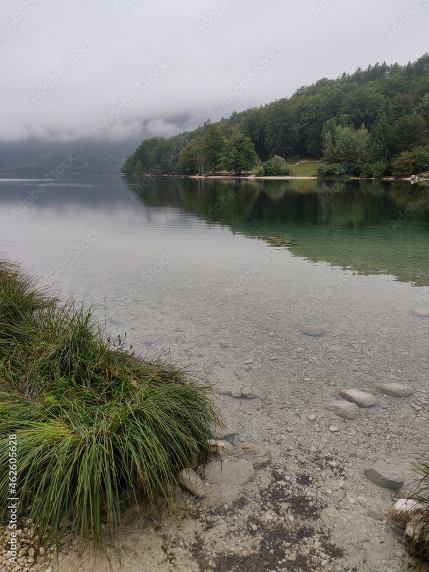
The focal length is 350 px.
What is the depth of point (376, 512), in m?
3.529
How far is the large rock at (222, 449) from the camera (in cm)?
431.2
